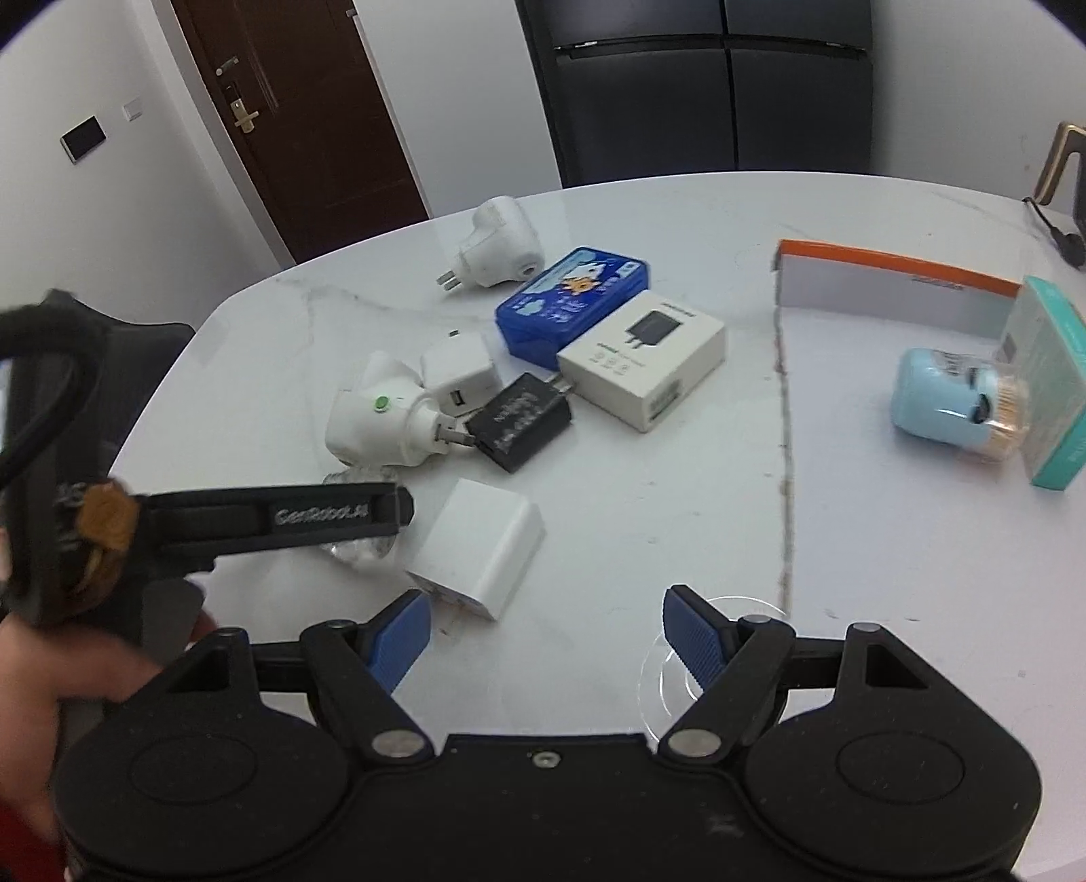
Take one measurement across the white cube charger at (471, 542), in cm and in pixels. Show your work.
Actual size: about 4.6 cm
Opposite edges: (435, 521), (525, 573)
Apparent size = sqrt((525 - 435)^2 + (573 - 521)^2) = 104 px
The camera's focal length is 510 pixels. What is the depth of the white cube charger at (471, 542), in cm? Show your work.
Depth = focal length * actual size / apparent size = 510 * 4.6 / 104 = 22.6 cm
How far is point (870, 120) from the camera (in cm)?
86.2
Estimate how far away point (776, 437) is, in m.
0.23
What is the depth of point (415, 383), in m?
0.26
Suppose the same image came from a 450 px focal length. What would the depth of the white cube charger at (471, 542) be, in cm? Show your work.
Depth = focal length * actual size / apparent size = 450 * 4.6 / 104 = 19.9 cm
